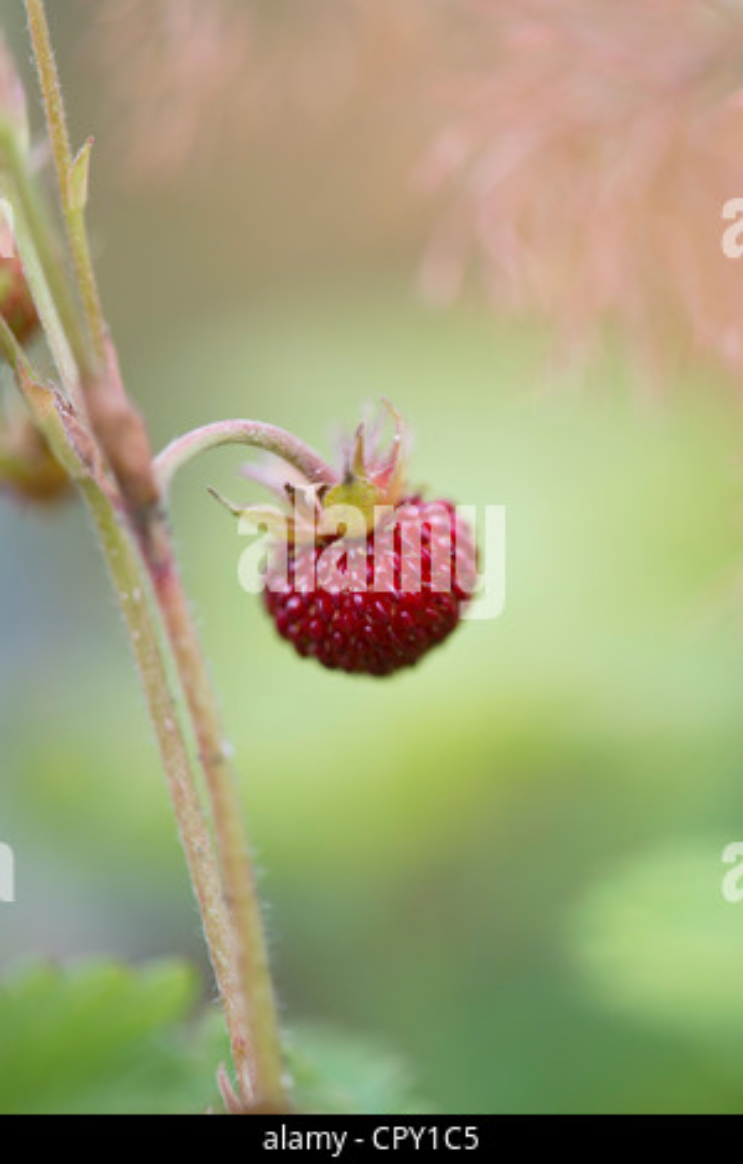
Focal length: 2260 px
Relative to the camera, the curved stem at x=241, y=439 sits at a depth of 5 inches.
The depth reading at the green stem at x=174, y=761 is 5 inches.
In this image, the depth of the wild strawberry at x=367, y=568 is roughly 6 inches.
